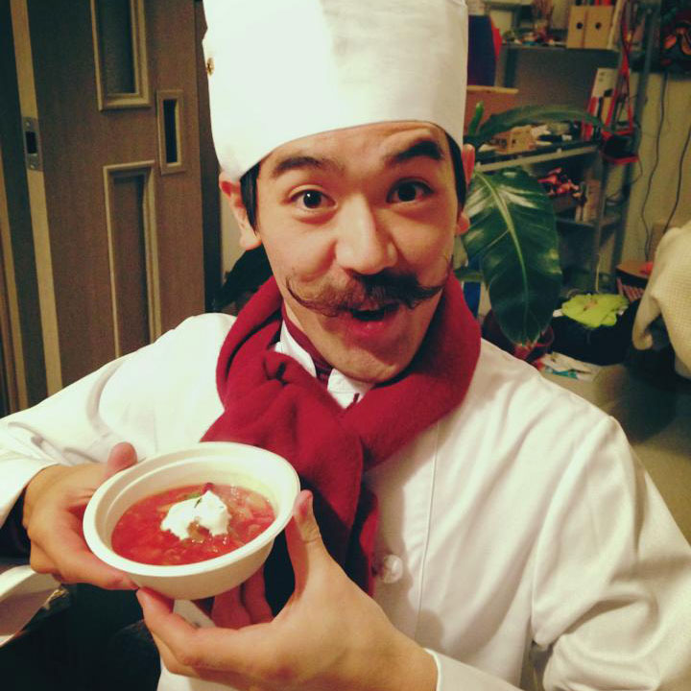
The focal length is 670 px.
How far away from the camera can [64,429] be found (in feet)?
3.56

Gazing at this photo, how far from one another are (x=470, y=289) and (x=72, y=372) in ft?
4.72

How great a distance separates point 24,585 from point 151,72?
1741mm

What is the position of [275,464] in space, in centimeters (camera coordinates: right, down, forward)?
(-7, 12, 69)

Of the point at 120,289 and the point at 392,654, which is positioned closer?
the point at 392,654

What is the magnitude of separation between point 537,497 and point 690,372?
211 cm

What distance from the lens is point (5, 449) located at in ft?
3.44

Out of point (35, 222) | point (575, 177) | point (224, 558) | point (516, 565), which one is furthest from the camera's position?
point (575, 177)

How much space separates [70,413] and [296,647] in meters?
0.63

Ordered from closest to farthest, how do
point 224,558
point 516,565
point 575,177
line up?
1. point 224,558
2. point 516,565
3. point 575,177

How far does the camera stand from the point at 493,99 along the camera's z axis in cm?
273

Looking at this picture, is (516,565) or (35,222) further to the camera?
(35,222)

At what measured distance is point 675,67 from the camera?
14.0 ft

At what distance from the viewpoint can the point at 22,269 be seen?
2057 millimetres

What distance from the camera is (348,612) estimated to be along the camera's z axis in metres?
0.67

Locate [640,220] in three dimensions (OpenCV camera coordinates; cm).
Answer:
(212, -90, 477)

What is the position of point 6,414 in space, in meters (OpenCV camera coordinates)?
(-1.11, 0.23, 2.18)

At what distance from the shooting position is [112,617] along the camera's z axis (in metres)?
1.13

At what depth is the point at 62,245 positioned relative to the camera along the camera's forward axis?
2012 mm

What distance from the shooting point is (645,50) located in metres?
4.19

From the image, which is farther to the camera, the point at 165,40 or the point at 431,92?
the point at 165,40

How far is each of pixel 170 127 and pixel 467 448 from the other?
182cm

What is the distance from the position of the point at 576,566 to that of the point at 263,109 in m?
0.68
